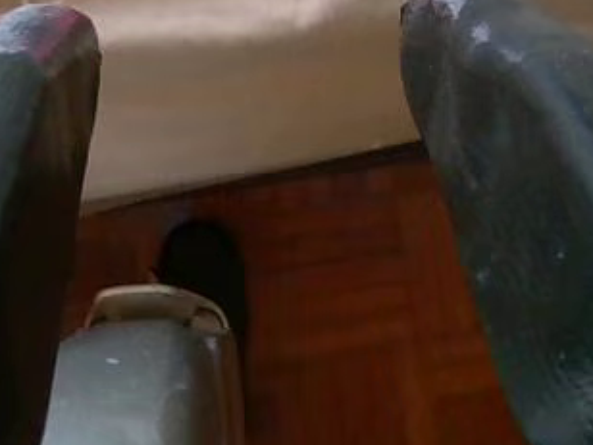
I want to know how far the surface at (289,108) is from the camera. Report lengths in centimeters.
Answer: 25.6 cm.
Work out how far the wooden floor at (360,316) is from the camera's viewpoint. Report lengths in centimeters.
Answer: 71.7 cm.
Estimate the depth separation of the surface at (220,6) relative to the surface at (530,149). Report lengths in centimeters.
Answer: 15.8 cm.
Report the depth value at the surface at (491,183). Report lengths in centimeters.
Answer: 7.5 cm.
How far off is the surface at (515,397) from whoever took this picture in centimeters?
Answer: 7.6 cm.
